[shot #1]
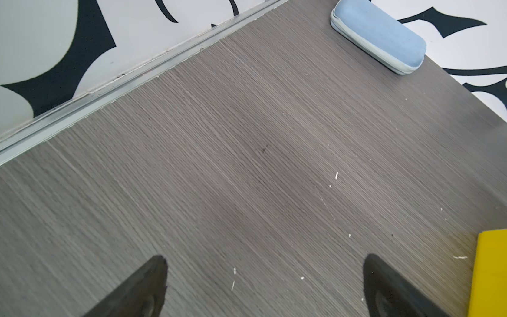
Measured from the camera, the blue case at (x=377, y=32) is 13 inches away.
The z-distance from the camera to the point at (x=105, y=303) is 3 inches.
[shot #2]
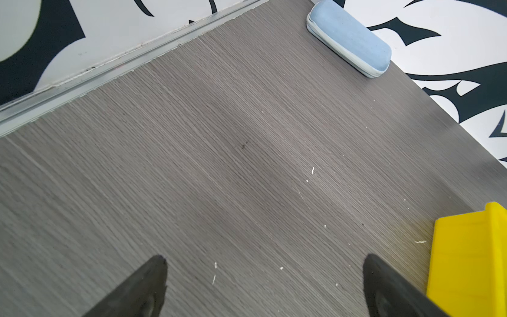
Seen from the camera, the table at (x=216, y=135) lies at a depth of 10 inches.
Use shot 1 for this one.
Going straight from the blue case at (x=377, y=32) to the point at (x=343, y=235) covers 13 inches.
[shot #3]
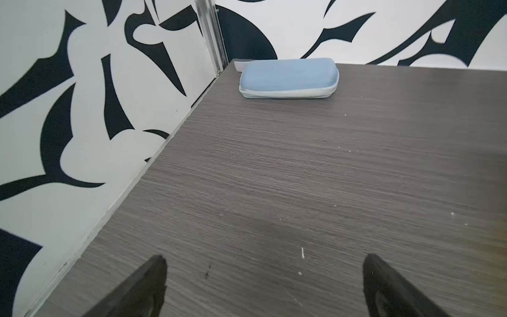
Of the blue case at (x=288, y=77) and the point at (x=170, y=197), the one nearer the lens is the point at (x=170, y=197).
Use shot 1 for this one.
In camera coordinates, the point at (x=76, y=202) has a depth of 7 inches.
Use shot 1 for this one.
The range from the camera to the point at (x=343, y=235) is 9 inches.
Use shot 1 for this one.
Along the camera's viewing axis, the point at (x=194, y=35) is 14 inches out.
